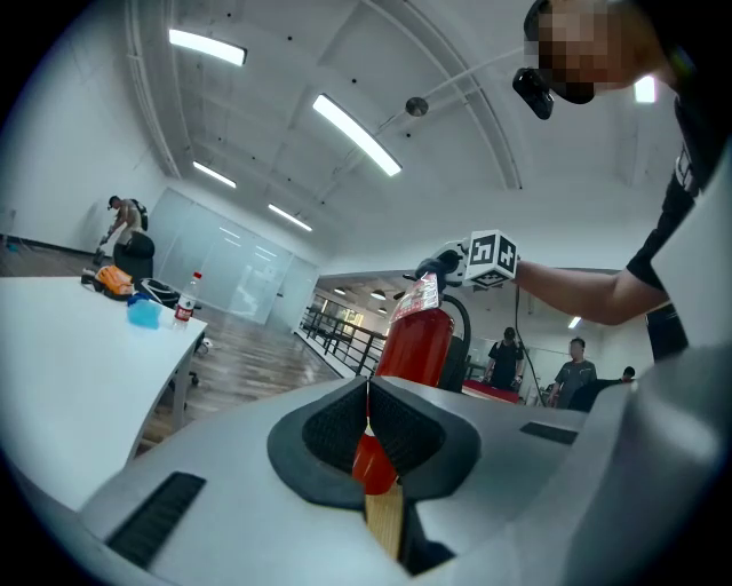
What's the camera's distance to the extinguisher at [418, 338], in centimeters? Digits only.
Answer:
30.7
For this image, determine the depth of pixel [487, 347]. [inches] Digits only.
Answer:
177.3
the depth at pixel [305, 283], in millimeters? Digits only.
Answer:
5236
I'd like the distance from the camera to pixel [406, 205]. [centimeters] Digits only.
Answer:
339.6
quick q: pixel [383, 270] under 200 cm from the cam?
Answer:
No
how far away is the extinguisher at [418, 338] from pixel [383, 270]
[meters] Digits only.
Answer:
3.057
